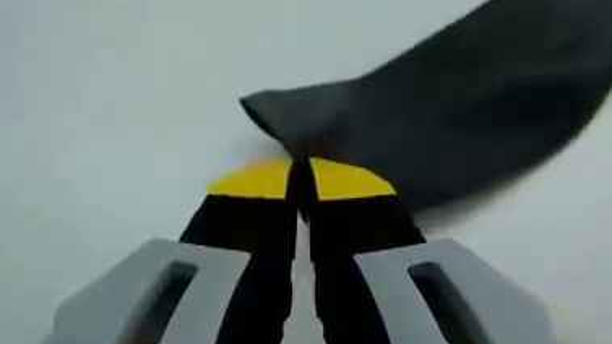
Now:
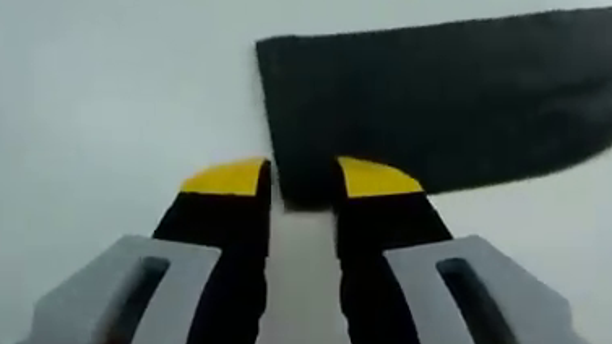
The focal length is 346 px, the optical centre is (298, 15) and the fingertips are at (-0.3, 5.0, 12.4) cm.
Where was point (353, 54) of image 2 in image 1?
[332, 95]
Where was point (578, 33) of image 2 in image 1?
out of view
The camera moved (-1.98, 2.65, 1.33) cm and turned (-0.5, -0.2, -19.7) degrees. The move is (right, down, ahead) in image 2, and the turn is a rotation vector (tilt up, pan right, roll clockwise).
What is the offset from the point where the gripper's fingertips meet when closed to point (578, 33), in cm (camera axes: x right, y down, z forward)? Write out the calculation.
Same point in image 1: out of view, so can't triangulate
Depth by eye ≈ 18.7 cm
Right of the camera ≈ 20.1 cm
Down from the camera ≈ 1.3 cm
From the fingertips = (right, down, depth) − fingertips = (20.1, 1.3, 18.7) − (-0.3, 5.0, 12.4) = (20.4, -3.7, 6.3) cm
Would closing now pinch that exact spot? no
